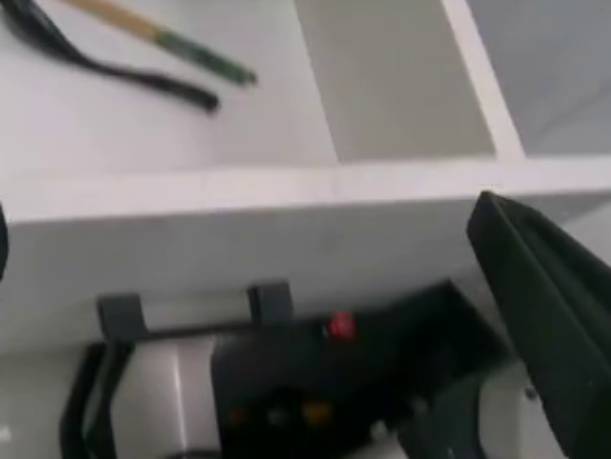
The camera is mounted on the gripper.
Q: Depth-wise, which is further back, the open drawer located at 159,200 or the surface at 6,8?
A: surface at 6,8
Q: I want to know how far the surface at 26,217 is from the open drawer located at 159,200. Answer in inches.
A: 1.9
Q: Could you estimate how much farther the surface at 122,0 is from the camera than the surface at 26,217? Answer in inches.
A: 10.3
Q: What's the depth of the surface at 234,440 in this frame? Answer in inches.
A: 20.2
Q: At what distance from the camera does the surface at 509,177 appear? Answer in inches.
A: 12.3
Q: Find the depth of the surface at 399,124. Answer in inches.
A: 17.1
